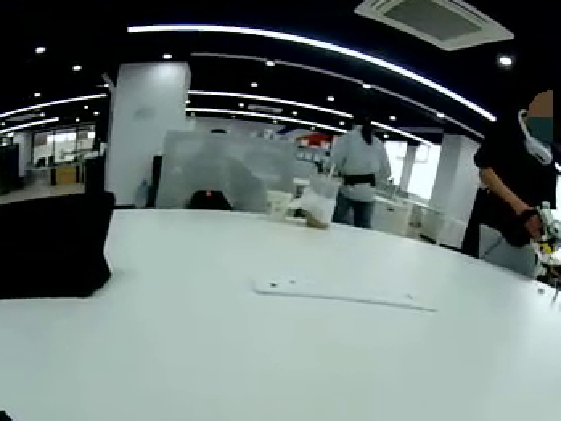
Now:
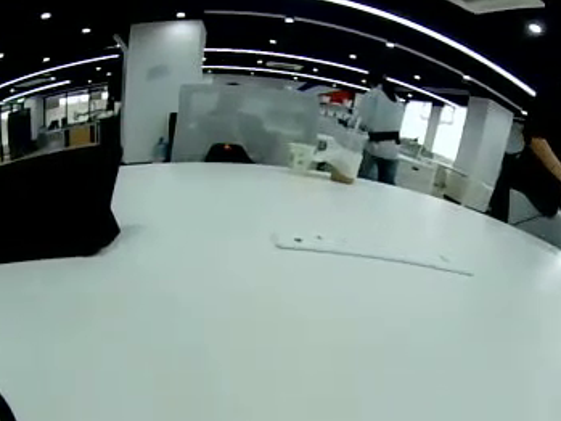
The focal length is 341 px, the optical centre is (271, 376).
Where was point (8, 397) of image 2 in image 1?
[15, 419]
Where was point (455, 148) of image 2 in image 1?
[430, 187]
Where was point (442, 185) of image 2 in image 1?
[418, 224]
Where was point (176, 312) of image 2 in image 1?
[165, 350]
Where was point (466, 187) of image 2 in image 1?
[442, 224]
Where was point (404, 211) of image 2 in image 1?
[375, 253]
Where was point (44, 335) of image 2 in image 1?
[46, 366]
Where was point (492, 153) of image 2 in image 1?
[466, 189]
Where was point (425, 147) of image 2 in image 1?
[400, 187]
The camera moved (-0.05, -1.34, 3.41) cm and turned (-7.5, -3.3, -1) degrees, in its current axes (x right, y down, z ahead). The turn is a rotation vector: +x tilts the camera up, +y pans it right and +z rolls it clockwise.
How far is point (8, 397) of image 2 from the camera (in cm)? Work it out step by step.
Same point in image 1: (15, 419)
Lens distortion: too large to triangulate
Estimated depth ≈ 19.8 cm
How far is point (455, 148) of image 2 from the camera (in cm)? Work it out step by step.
Same point in image 1: (430, 187)
Lens distortion: too large to triangulate
Estimated depth ≈ 425.8 cm
